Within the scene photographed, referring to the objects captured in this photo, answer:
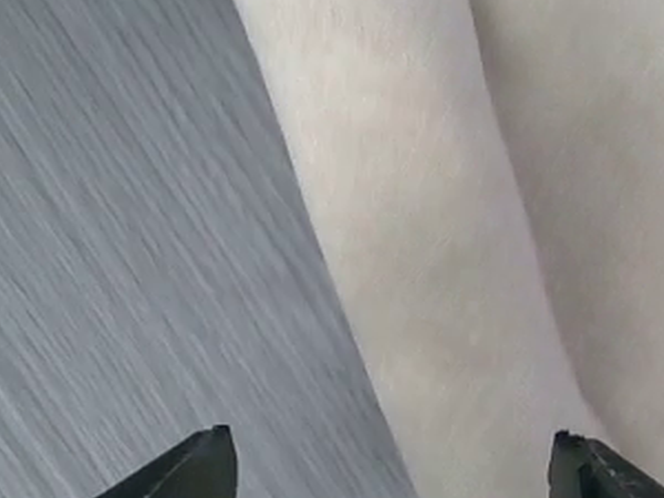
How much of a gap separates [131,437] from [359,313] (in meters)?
0.084

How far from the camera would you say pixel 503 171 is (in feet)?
0.625

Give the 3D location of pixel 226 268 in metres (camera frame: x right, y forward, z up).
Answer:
(-0.026, 0.224, -0.005)

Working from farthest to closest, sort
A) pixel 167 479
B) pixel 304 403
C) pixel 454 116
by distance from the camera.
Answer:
1. pixel 304 403
2. pixel 454 116
3. pixel 167 479

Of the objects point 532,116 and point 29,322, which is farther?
point 29,322

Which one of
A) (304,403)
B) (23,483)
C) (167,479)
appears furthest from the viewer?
(23,483)

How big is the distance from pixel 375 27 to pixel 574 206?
0.062 metres

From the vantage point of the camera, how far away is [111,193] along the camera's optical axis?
0.751ft

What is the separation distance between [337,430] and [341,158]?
0.250 ft

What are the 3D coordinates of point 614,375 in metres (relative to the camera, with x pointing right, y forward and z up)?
(0.069, 0.204, -0.030)

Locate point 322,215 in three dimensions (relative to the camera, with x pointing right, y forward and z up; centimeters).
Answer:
(-0.2, 19.1, 0.7)

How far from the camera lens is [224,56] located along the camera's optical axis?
217 millimetres

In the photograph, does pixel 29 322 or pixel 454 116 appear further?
pixel 29 322

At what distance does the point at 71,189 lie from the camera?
0.231 meters

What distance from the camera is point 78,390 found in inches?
9.40

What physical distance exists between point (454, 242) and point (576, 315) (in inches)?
1.67

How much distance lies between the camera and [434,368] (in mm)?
187

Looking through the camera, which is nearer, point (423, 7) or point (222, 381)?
point (423, 7)

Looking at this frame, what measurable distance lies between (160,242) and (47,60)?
52 millimetres

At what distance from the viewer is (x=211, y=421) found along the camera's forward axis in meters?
0.231

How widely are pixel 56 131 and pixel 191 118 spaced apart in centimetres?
3.6

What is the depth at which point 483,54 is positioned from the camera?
0.203 m

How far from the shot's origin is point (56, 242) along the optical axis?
0.234 meters
